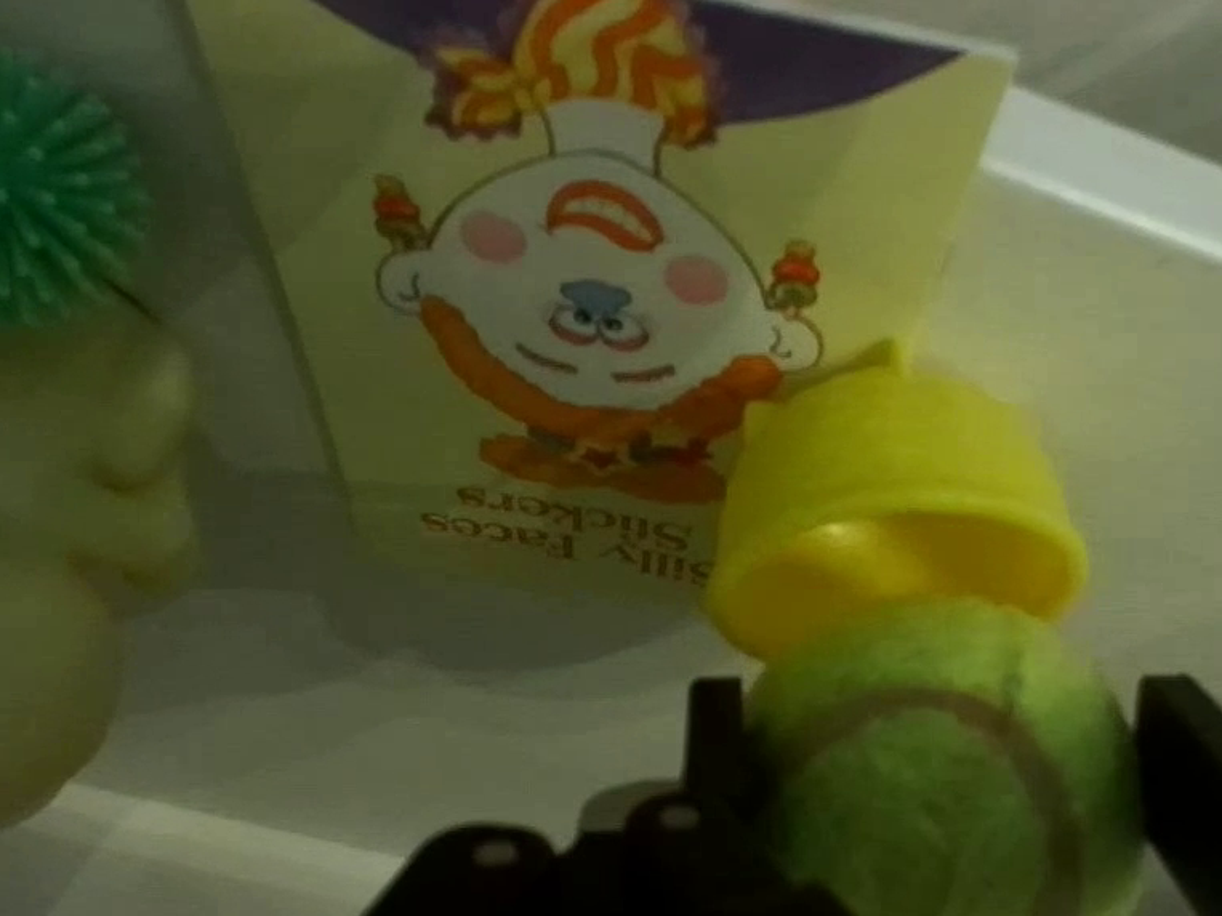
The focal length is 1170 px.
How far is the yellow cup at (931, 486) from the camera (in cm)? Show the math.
Physical size ≈ 5.0 cm
Endpoints: (721, 518), (1052, 469)
Apparent size = √((1052 - 721)² + (518 - 469)²) = 335 px
Distance from the camera = focal length × physical size / apparent size = 1170 × 5.0 / 335 = 17.5 cm
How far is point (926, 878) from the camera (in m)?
0.138
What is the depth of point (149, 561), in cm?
19.3
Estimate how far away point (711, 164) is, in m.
0.159
